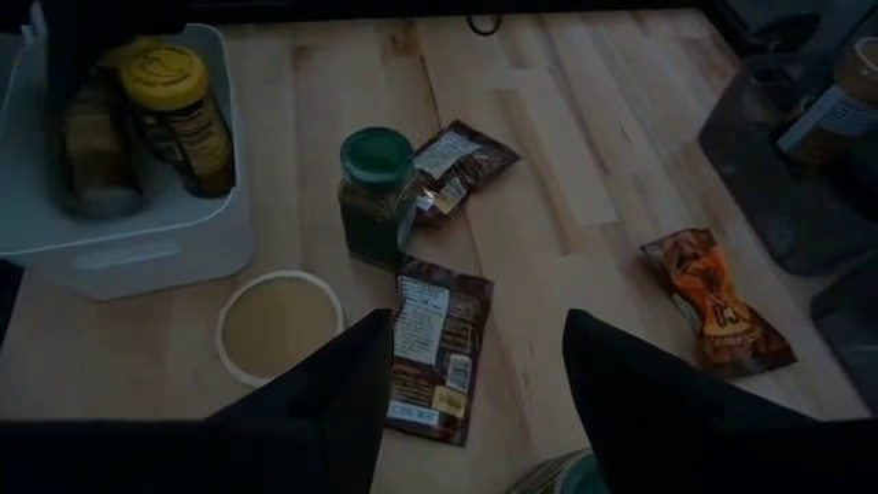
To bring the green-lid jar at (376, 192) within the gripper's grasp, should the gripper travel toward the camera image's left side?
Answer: yes
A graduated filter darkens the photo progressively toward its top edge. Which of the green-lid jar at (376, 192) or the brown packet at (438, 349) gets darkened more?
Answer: the green-lid jar
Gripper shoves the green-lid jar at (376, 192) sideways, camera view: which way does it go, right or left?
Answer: left
